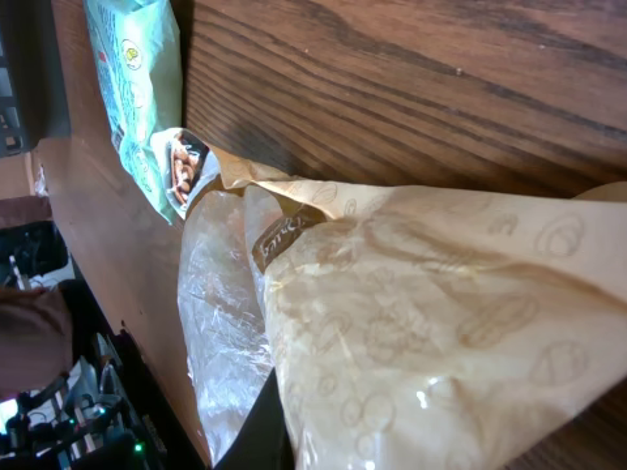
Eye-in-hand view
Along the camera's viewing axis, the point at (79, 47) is 36.0 cm out.
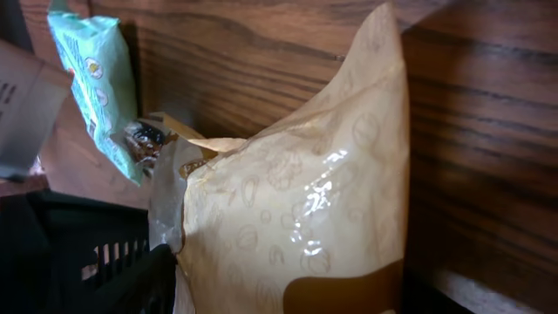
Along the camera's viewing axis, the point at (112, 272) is 14.8 cm out.
